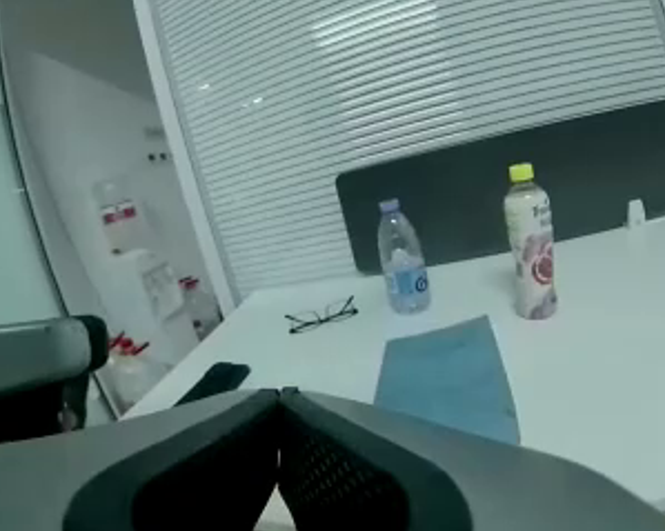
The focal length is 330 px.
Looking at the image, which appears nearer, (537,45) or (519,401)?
(519,401)

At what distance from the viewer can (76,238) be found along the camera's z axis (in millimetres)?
1529

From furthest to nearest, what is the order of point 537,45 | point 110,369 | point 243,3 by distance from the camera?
point 110,369 → point 243,3 → point 537,45

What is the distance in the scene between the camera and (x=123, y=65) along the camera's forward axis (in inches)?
75.23

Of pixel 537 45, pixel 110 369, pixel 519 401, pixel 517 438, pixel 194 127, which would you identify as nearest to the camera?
pixel 517 438

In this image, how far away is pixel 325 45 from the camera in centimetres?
66.1

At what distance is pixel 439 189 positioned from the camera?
26.76 inches

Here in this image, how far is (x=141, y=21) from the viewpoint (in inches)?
27.26

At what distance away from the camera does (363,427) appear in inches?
3.41

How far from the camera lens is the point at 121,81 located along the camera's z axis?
1897 millimetres

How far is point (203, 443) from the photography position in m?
0.073

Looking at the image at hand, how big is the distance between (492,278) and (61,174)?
203.9 centimetres

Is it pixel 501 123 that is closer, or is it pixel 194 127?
pixel 501 123

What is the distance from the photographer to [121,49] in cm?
189.2

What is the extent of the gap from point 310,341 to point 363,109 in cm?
50.3

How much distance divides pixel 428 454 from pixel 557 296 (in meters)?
0.533

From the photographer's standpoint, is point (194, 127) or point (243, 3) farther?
point (194, 127)

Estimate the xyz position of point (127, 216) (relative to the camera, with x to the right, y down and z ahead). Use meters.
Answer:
(-1.165, -0.261, 1.688)

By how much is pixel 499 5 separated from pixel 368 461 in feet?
2.737

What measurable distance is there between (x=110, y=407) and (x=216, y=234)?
116.5cm

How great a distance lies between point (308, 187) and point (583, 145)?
61.2cm

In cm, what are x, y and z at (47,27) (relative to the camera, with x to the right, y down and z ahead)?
(-171.5, -142.6, 129.9)

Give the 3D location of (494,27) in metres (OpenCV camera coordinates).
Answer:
(0.357, -0.484, 0.576)
